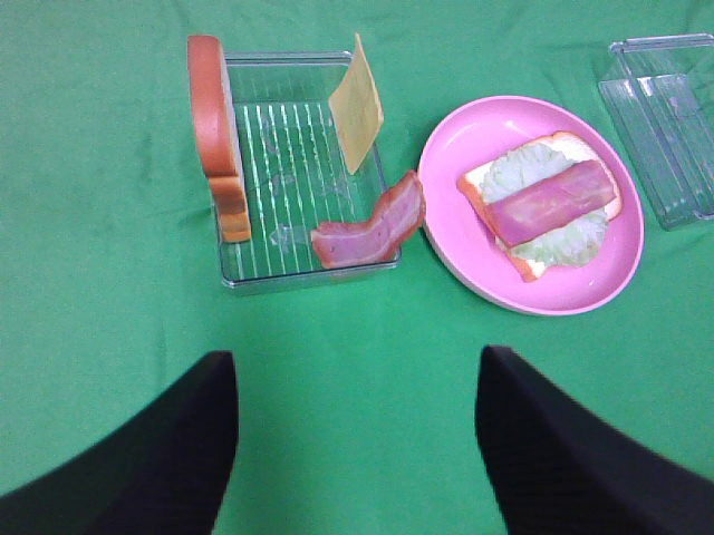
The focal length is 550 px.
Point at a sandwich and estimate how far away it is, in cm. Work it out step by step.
Position in the image: (547, 200)
Edges: (513, 149), (589, 261)
Size in the image = √((589 − 513)² + (261 − 149)²) = 135 px
Physical size ≈ 11.8 cm
Distance from the camera = focal length × physical size / size in the image = 550 × 11.8 / 135 = 48.1 cm
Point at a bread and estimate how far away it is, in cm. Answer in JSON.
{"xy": [212, 99], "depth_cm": 32.8}
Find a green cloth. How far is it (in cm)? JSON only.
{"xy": [358, 370], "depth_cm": 42.2}
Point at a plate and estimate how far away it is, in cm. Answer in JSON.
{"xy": [489, 125], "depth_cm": 52.1}
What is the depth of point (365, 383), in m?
0.42
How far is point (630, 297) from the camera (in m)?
0.50
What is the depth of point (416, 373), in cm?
43.0
